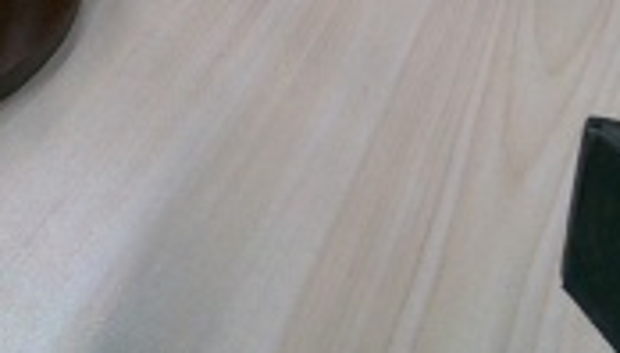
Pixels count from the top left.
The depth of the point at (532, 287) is 18.9 centimetres.
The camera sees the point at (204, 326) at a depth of 16.4 centimetres.
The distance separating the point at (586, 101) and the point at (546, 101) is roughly 1.2 centimetres.
